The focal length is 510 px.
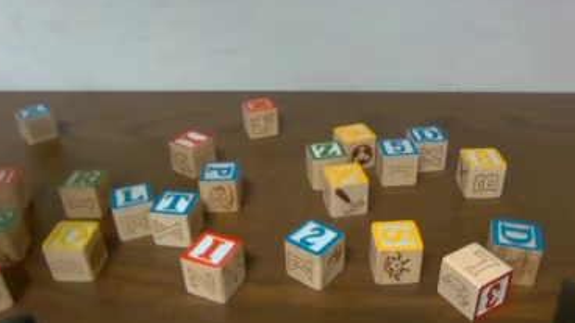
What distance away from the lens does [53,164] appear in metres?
0.493

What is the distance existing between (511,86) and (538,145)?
13.8 centimetres

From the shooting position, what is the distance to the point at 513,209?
1.303 feet

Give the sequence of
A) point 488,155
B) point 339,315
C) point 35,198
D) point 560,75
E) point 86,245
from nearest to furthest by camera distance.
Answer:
1. point 339,315
2. point 86,245
3. point 488,155
4. point 35,198
5. point 560,75

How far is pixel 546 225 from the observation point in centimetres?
37.8

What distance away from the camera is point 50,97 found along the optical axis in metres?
0.640

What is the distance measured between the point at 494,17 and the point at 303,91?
0.229 meters

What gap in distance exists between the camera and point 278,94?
619 mm

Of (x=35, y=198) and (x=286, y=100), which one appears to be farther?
(x=286, y=100)

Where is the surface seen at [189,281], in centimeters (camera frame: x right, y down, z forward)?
(-6.4, 7.9, 33.0)

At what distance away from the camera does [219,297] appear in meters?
0.323

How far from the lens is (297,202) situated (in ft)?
1.375

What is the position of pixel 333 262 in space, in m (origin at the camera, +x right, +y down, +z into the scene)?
(0.030, 0.067, 0.330)

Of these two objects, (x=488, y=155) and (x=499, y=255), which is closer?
(x=499, y=255)

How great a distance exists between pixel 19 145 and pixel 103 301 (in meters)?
0.274

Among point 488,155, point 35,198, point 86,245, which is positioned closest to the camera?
point 86,245

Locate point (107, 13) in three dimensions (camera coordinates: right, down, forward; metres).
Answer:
(-0.211, -0.174, 0.600)

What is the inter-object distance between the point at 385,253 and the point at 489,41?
1.177 ft

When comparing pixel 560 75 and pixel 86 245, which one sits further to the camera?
pixel 560 75

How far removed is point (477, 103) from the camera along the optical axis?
0.571m

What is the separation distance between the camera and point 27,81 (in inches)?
25.92

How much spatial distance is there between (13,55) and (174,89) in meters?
0.206

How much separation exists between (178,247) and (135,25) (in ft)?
1.100
